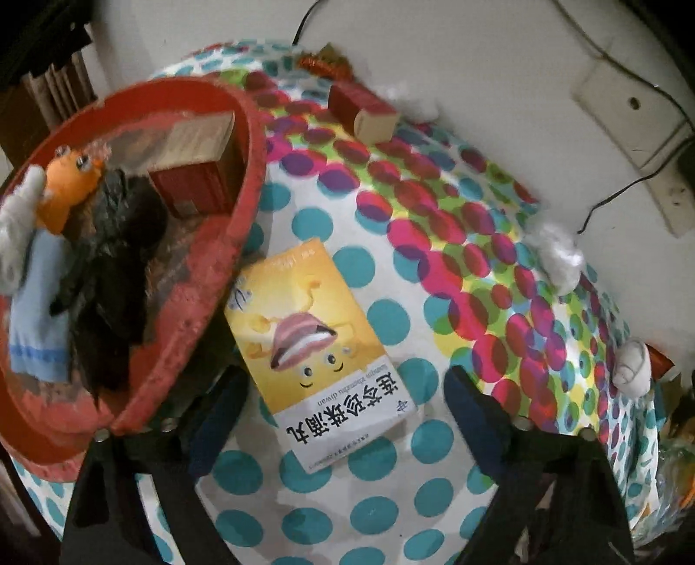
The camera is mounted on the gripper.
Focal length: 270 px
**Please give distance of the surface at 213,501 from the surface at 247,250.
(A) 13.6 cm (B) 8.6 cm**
(A)

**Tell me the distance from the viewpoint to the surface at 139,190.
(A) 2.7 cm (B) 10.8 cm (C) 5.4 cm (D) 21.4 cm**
(B)

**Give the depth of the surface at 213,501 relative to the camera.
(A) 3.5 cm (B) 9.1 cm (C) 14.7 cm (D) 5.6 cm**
(B)

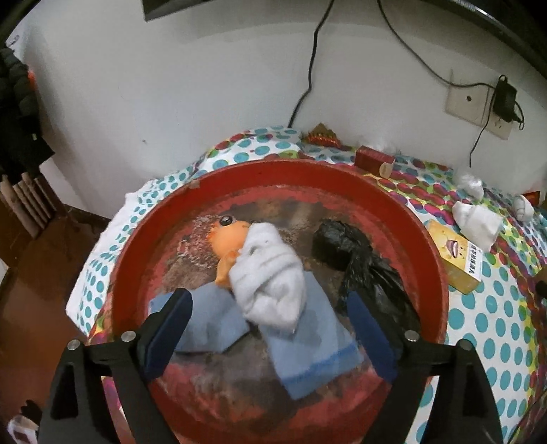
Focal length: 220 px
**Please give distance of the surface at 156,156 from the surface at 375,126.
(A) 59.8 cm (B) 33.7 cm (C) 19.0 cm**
(A)

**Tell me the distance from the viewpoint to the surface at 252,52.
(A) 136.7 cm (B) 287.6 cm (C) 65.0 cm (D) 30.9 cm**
(D)

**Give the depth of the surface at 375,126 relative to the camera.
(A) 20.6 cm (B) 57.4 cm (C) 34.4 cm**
(C)

